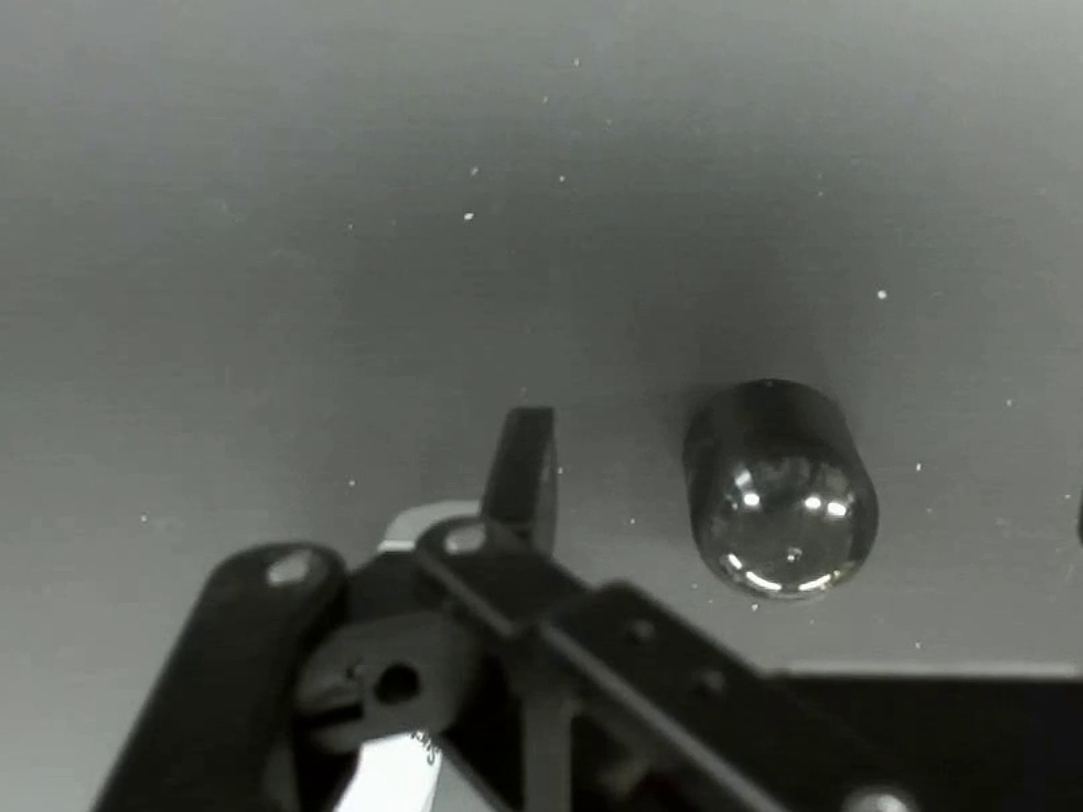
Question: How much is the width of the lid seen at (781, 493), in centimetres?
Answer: I'd say 5 centimetres.

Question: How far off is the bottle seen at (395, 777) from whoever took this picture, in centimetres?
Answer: Its depth is about 28 centimetres.

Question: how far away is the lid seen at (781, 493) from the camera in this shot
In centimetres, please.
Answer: The lid seen at (781, 493) sits about 26 centimetres away.

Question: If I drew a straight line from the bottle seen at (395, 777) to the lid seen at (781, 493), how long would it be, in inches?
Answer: They're about 5 inches apart.

